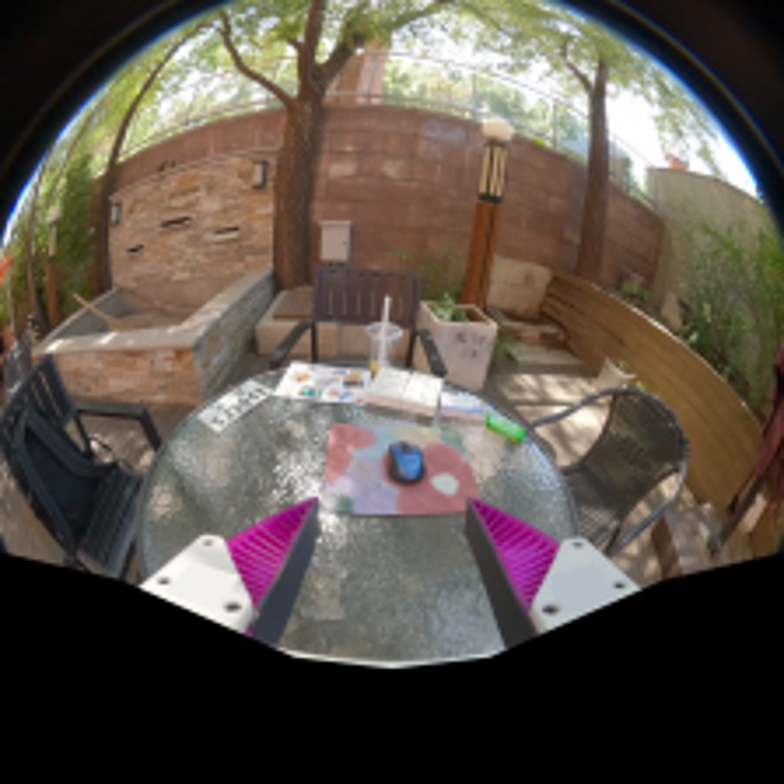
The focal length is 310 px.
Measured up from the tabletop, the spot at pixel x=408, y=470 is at three centimetres.
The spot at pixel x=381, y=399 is two centimetres above the tabletop.
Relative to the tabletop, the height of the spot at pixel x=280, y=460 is zero centimetres.
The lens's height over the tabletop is thirty-nine centimetres.
